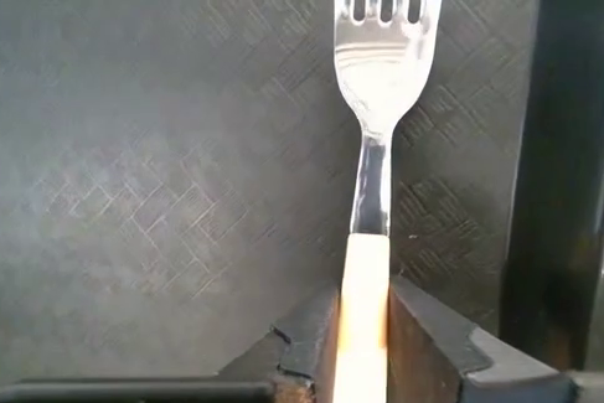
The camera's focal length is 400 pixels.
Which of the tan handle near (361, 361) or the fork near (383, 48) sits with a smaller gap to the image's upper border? the fork
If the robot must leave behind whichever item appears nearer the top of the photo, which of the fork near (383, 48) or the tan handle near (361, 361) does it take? the tan handle
